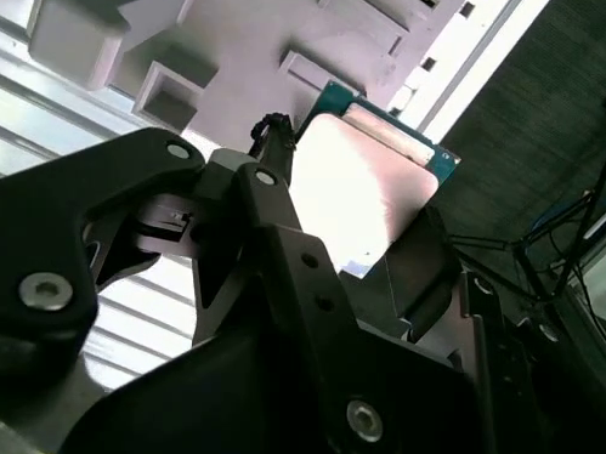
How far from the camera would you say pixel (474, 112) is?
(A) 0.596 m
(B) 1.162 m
(B) 1.162 m
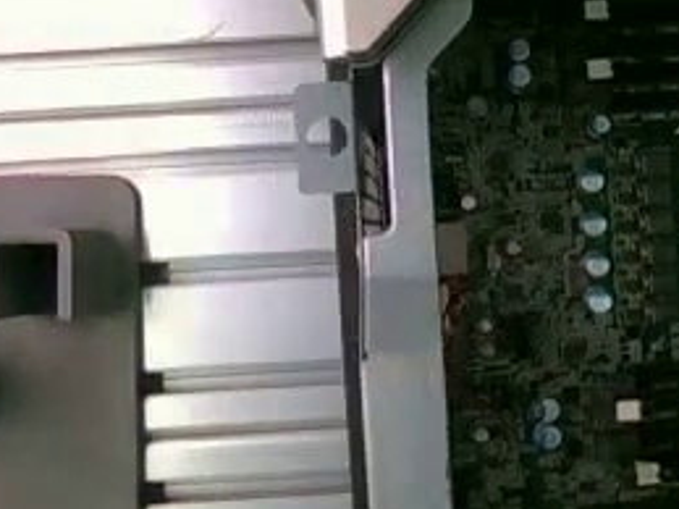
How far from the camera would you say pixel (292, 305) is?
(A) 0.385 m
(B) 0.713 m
(A) 0.385 m
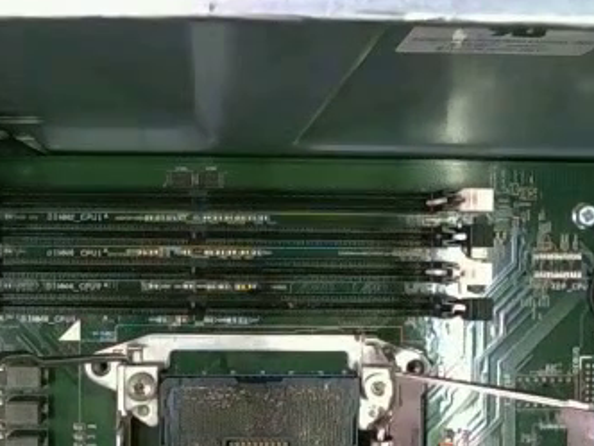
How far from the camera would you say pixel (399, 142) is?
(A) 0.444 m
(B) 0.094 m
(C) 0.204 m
(C) 0.204 m
